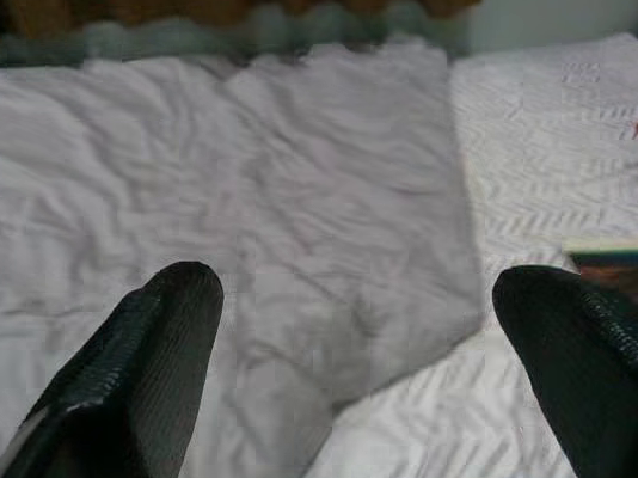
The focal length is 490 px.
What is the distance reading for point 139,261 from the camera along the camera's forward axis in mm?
534

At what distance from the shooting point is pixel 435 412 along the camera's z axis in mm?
368

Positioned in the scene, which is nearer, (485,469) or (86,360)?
(86,360)

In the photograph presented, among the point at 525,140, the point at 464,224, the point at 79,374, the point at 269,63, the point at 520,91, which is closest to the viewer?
the point at 79,374

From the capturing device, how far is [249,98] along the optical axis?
851 millimetres

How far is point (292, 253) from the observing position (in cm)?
48.1

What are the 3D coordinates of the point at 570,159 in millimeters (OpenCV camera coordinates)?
(341, -107, 644)

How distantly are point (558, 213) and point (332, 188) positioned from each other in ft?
0.88

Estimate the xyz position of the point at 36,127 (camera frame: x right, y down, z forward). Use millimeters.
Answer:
(-469, -185, 818)

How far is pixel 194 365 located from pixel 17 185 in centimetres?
71.4

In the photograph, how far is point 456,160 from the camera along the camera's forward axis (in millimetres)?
654

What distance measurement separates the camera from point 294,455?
0.33 metres

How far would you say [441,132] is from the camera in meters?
0.71

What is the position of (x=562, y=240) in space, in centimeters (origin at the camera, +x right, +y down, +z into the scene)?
(26.4, 0.2, 51.5)

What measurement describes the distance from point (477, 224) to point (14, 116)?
0.79 meters

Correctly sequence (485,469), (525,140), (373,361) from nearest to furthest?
(485,469), (373,361), (525,140)

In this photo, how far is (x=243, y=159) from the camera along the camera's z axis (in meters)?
0.69

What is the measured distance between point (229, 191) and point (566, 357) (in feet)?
1.89

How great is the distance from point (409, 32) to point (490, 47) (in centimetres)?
17.4

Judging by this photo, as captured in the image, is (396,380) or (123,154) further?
(123,154)

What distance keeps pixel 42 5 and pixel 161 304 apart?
42.81 inches

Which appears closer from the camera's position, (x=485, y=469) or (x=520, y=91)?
(x=485, y=469)

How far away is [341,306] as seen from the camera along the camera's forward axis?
0.40 metres
